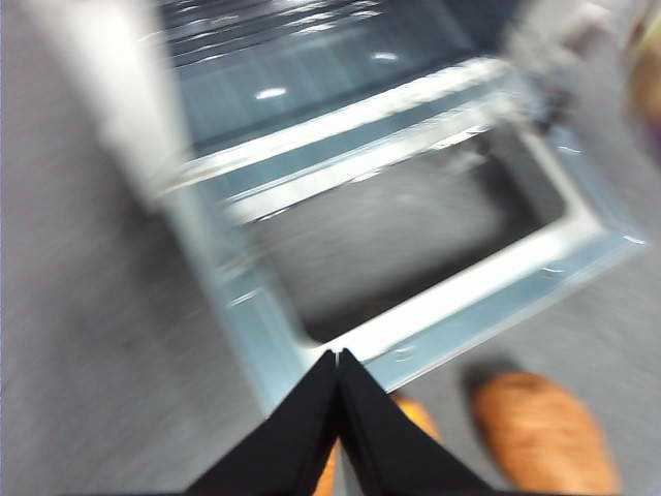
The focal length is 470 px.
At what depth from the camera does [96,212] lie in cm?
31.9

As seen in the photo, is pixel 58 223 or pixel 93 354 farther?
pixel 58 223

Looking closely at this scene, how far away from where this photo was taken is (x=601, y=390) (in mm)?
345

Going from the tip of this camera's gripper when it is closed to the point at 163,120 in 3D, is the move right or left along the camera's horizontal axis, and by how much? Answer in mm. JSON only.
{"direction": "left", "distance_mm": 83}

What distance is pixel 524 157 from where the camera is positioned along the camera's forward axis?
0.402 metres

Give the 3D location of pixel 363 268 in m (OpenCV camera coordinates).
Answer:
(0.018, 0.014, 0.342)

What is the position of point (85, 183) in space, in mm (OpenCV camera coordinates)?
(-174, -45, 324)

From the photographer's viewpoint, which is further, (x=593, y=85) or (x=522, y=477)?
(x=593, y=85)

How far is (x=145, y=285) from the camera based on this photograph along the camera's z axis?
0.309 m

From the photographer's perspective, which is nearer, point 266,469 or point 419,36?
point 266,469

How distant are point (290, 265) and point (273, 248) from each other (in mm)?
17

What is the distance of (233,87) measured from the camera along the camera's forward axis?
1.194ft

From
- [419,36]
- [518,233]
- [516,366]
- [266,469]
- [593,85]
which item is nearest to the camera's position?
[266,469]

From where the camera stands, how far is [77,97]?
1.128ft

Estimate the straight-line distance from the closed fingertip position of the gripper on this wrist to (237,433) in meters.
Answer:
0.198

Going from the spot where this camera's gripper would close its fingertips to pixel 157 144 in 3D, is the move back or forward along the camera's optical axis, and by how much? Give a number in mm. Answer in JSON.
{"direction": "forward", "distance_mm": 111}

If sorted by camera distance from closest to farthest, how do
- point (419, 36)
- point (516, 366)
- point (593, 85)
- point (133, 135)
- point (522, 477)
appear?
1. point (133, 135)
2. point (522, 477)
3. point (516, 366)
4. point (419, 36)
5. point (593, 85)

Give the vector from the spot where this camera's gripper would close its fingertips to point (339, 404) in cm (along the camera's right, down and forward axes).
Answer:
(-0.1, 0.6, -1.5)

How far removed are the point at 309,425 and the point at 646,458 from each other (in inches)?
14.00

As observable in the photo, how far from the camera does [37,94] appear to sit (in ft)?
1.111

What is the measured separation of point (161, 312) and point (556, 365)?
0.280 metres

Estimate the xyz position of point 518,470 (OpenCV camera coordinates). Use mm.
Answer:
(105, 129, 274)

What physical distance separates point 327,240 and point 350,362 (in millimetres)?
237

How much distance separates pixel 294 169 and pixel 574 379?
0.838 feet

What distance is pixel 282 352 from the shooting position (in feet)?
0.897

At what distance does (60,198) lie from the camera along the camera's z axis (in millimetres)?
318

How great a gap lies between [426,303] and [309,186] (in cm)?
12.6
